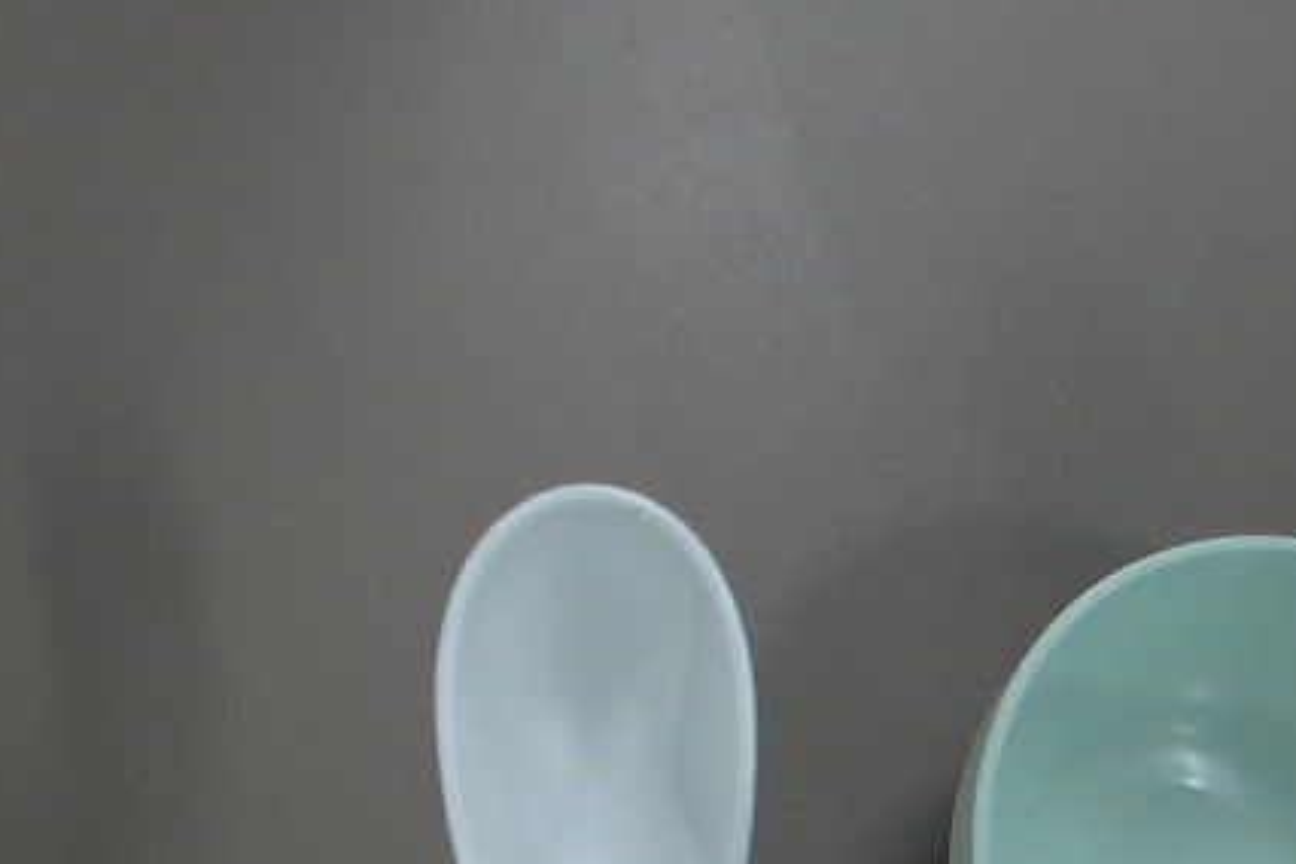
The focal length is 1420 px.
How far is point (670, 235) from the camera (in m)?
0.35
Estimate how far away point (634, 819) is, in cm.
17.6
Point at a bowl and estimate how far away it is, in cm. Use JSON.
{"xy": [1221, 816], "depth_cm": 30.2}
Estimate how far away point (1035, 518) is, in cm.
33.3
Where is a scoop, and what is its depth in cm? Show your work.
Location: (591, 679)
Edges: (451, 833), (746, 833)
Size in pixels = 746 − 451 = 295 px
True size ≈ 3.7 cm
Depth = focal length × true size ÷ size in pixels = 1420 × 3.7 ÷ 295 = 17.8 cm
